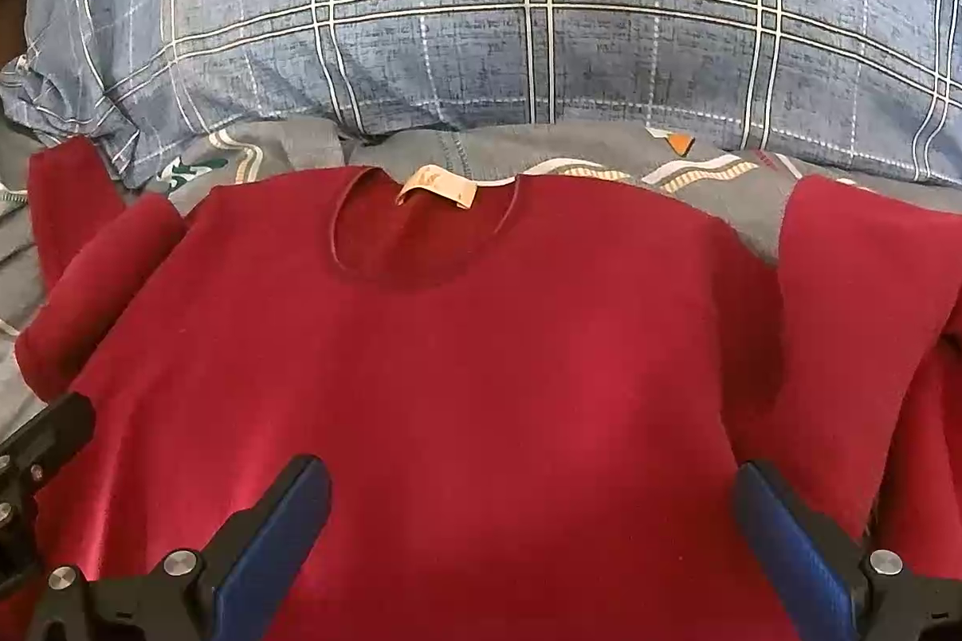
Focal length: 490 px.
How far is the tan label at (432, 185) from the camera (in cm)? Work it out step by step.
Actual size ≈ 3.8 cm
Edges: (404, 183), (476, 188)
Size in the image = √((476 - 404)² + (188 - 183)²) = 72 px
Distance from the camera = focal length · actual size / size in the image = 490 · 3.8 / 72 = 25.9 cm
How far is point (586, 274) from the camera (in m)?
0.189
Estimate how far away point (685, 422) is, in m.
0.130
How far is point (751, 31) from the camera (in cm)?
25.9
